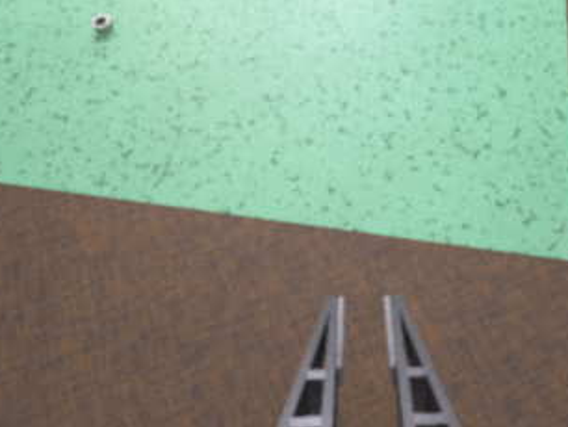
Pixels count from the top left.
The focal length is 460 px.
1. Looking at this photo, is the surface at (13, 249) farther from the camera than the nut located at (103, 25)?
no
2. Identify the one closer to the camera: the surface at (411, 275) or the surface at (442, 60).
the surface at (411, 275)
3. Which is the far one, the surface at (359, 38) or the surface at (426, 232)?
The surface at (359, 38) lies farther out.
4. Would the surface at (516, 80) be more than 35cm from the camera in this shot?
no
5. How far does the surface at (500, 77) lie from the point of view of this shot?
Depth: 22.7cm.
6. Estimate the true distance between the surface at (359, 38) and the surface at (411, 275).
I'd say 13.8cm.
